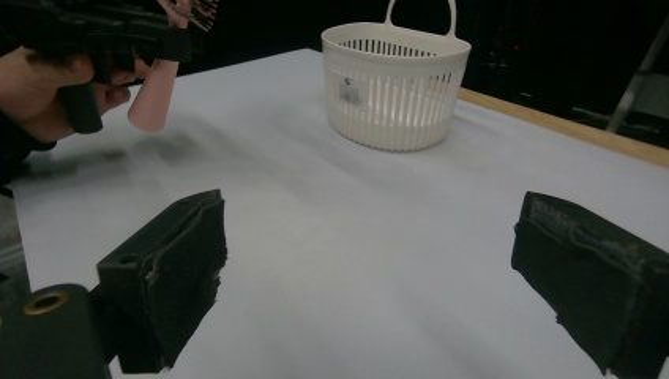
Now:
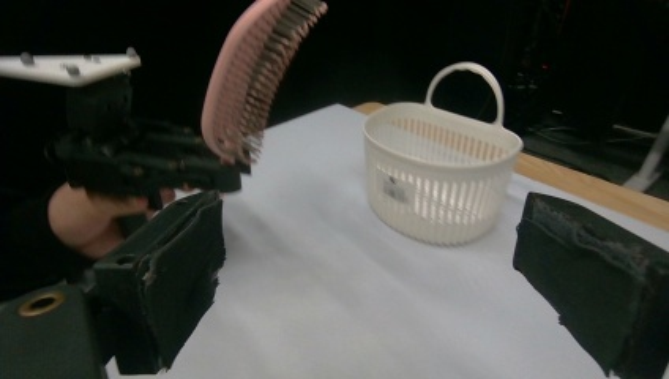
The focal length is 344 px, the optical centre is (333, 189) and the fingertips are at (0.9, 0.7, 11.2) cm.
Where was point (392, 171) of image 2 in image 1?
[346, 71]
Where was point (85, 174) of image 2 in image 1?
[22, 25]
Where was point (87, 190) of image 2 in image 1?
[26, 50]
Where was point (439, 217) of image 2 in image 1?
[393, 120]
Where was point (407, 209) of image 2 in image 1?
[362, 112]
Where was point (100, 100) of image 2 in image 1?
out of view
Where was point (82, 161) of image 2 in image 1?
[17, 7]
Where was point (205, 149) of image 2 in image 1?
[155, 5]
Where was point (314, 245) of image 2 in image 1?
[271, 151]
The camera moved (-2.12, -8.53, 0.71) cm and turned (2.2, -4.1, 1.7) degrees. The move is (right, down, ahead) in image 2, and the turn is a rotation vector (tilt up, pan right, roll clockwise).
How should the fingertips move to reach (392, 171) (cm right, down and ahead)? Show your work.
Match in image 1: (346, 71)
Lens distortion: small
Without the rotation = (346, 71) rotated by (-2.2, 4.1, -1.7) degrees = (367, 84)
Shift in y = 84 - 171 = -87 px
Pixels from centre = 84 - 189 = -105 px
Depth = (focal length × move down - pixels from centre × move ahead) / shift = (344 × (-8.53) - (-105) × 0.71) / (-87) = (-2934.32 - (-74.55)) / (-87) = -2859.77 / (-87) = 32.9 cm
Right of the camera = (x - centre x) × depth / focal length = (392 - 333) × 32.9 / 344 = 5.6 cm
Down from the camera = (y - centre y) × depth / focal length = (171 - 189) × 32.9 / 344 = -1.7 cm
Offset = (right, down, depth) - fingertips = (5.6, -1.7, 32.9) - (0.9, 0.7, 11.2) = (4.7, -2.4, 21.7) cm
Between the fingers? no
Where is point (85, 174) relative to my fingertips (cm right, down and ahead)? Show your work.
Match in image 1: (22, 25)
Lens distortion: small
Without the rotation = (22, 25) rotated by (-2.2, 4.1, -1.7) degrees = (64, 58)
Shift in y = 58 - 174 = -116 px
Pixels from centre = 58 - 189 = -131 px
Depth = (focal length × move down - pixels from centre × move ahead) / shift = (344 × (-8.53) - (-131) × 0.71) / (-116) = (-2934.32 - (-93.01)) / (-116) = -2841.31 / (-116) = 24.5 cm
Right of the camera ≈ -17.8 cm
Down from the camera ≈ -1.0 cm
Offset = (right, down, depth) - fingertips = (-17.8, -1.0, 24.5) - (0.9, 0.7, 11.2) = (-18.7, -1.7, 13.3) cm
Between the fingers? no
